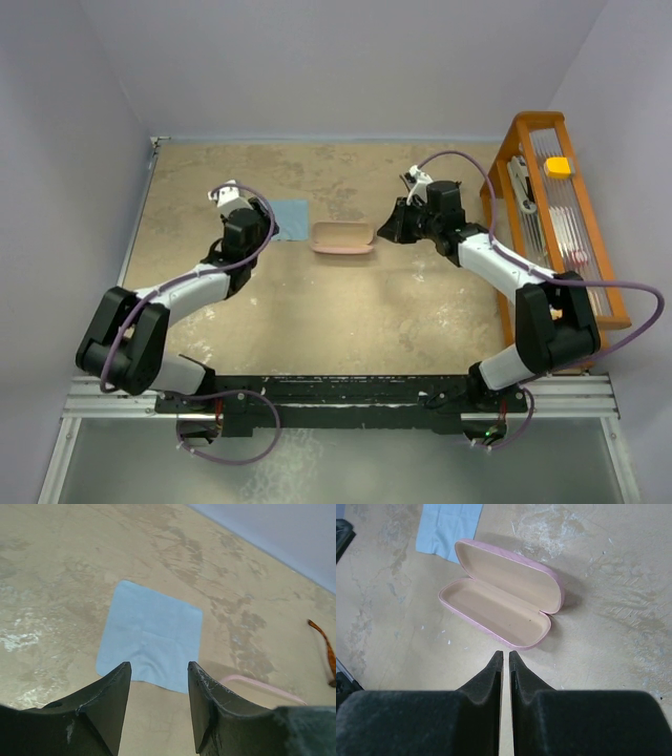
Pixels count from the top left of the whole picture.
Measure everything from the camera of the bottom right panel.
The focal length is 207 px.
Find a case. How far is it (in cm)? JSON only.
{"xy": [501, 601], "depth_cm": 28.0}
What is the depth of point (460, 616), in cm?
26.0
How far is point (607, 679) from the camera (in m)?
0.22
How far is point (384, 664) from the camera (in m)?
0.44
